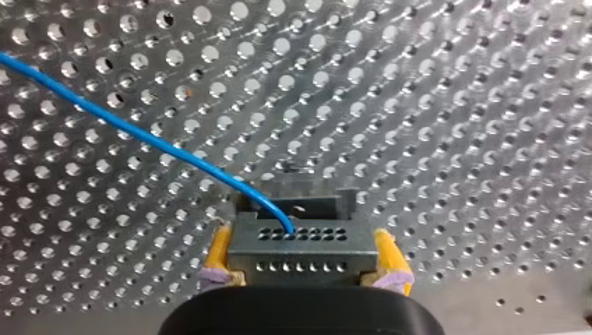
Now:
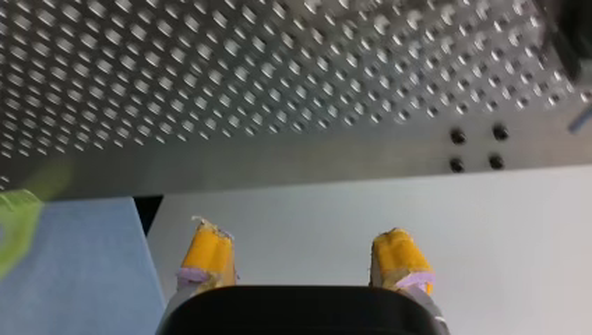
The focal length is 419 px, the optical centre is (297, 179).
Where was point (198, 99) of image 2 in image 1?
[0, 274]
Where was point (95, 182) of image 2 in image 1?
out of view
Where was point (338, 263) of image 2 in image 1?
out of view
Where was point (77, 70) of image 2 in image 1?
out of view
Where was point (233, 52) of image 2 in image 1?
[35, 229]
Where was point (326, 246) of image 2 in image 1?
out of view
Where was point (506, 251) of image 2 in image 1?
out of view
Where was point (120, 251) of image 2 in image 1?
out of view
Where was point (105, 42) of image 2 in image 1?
out of view
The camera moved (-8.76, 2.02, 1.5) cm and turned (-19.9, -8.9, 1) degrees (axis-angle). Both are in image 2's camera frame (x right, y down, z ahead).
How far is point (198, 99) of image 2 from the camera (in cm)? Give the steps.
Match in image 1: (0, 274)
Lens distortion: small
Corrected for the turn = (0, 274) rotated by (19.9, 8.9, -1) degrees = (93, 129)
Parallax in x = 93 - 198 = -105 px
Pixels from centre = 93 - 297 = -204 px
Depth = (focal length · move right - pixels from centre · move ahead) / parallax = (419 · (-8.76) - (-204) · 1.5) / (-105) = (-3670.44 - (-306)) / (-105) = -3364.44 / (-105) = 32.0 cm
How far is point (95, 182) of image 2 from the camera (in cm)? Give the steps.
Match in image 1: out of view, so can't triangulate
Depth by eye ≈ 40.9 cm
